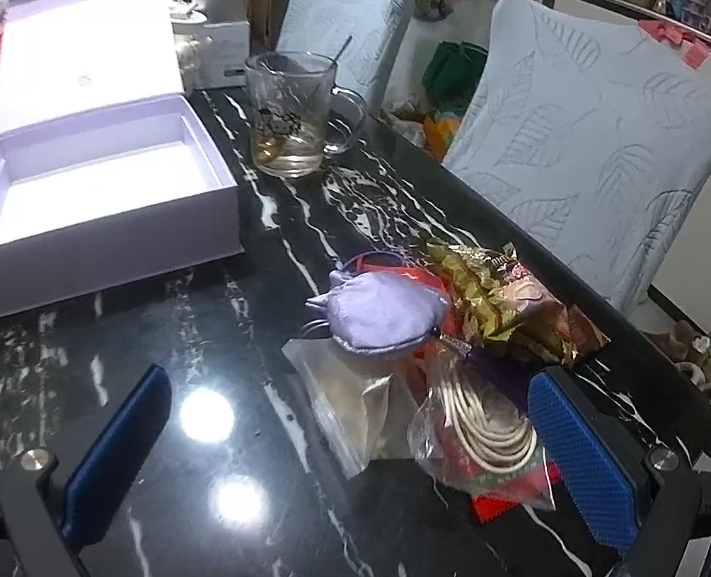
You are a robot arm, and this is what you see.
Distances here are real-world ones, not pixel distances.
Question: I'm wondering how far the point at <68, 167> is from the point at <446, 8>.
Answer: 221.5 cm.

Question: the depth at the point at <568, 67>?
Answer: 54.0 cm.

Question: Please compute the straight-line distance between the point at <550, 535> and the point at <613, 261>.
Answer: 44.3 cm.

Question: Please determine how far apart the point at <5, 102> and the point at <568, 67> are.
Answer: 75.7 cm.

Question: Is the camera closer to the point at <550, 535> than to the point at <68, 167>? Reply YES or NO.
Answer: YES.

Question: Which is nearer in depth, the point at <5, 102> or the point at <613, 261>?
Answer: The point at <5, 102>.

